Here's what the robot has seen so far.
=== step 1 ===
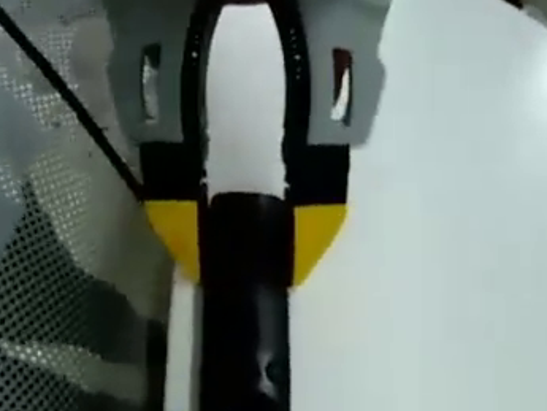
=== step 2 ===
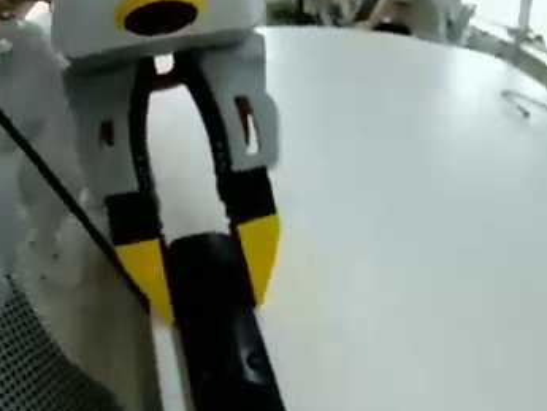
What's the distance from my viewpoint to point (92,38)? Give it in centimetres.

Approximately 8.7 centimetres

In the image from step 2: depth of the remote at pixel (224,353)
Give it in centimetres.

Approximately 13.3 centimetres

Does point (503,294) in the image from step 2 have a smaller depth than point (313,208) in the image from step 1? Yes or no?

No

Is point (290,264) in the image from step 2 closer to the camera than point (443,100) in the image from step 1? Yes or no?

Yes

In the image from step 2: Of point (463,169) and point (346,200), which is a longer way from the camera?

Point (463,169)

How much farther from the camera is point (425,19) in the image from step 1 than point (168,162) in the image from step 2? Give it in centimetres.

7.6 centimetres

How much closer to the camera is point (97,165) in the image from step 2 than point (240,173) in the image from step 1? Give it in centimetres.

5.8 centimetres

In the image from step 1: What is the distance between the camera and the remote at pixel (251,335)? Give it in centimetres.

Approximately 12.5 centimetres

